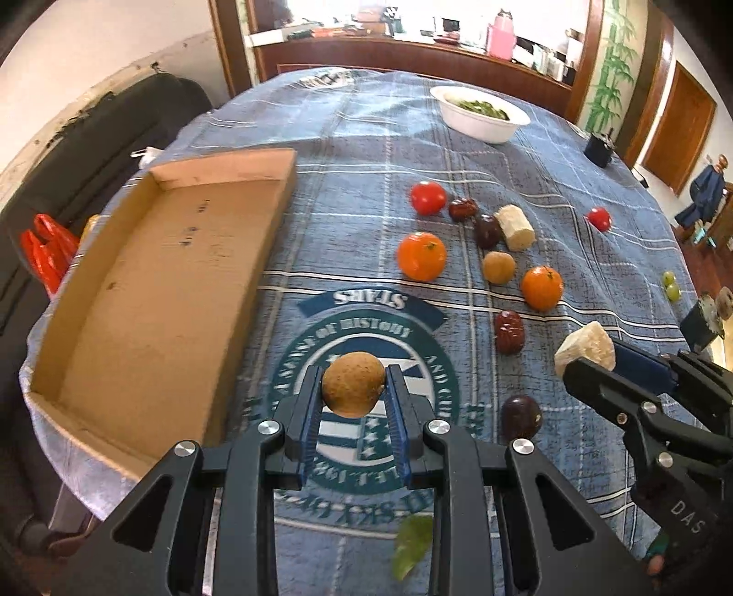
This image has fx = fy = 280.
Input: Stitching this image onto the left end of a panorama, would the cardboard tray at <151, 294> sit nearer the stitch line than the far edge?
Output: No.
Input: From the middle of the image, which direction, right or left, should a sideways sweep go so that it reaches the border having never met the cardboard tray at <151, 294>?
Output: Right.
